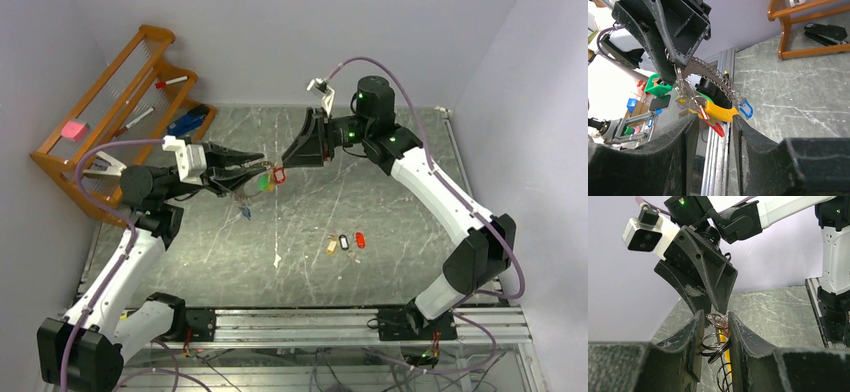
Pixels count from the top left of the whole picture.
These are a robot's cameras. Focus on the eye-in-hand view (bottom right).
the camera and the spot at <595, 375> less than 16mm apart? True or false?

false

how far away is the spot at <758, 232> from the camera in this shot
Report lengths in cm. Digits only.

30.6

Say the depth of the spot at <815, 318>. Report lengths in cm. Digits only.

59.6

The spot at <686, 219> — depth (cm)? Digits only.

27.5

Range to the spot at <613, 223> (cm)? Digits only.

63.5

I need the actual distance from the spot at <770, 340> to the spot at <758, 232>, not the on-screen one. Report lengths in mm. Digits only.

402

